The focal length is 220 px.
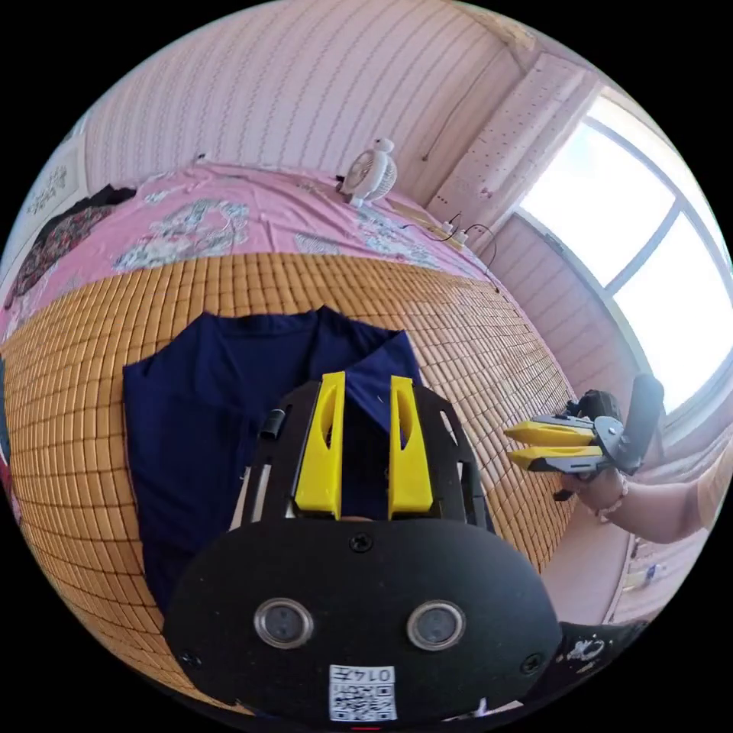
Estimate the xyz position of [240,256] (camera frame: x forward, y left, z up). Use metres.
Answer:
(0.438, 0.322, 0.297)

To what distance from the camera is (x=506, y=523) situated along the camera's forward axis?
345 millimetres

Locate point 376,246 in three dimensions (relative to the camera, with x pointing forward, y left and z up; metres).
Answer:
(0.719, -0.030, 0.475)

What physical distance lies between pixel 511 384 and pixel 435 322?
0.327 metres

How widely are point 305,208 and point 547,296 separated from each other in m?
1.896

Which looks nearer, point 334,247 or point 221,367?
point 221,367

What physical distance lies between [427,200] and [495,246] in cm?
87.9

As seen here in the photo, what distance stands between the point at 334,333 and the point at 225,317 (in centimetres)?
20.9

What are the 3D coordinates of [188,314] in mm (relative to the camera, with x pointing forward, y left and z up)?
(313, 342, 114)

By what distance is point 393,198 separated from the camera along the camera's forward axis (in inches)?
50.79

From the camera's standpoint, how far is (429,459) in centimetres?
7.4

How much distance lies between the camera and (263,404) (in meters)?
0.297

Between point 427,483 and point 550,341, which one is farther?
point 550,341

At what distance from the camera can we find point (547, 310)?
1.412 meters

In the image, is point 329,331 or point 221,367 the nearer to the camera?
point 221,367

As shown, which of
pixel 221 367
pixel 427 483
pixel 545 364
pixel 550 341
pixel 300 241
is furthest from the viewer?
pixel 550 341

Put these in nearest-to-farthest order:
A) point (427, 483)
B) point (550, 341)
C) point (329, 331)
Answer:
point (427, 483)
point (329, 331)
point (550, 341)

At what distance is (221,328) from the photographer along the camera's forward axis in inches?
12.61

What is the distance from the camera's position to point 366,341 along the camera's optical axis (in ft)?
1.397

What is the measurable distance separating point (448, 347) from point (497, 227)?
1769 mm

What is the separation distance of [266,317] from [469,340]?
56.7 cm

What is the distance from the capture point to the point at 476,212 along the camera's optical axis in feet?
4.883

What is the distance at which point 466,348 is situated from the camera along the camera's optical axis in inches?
23.35
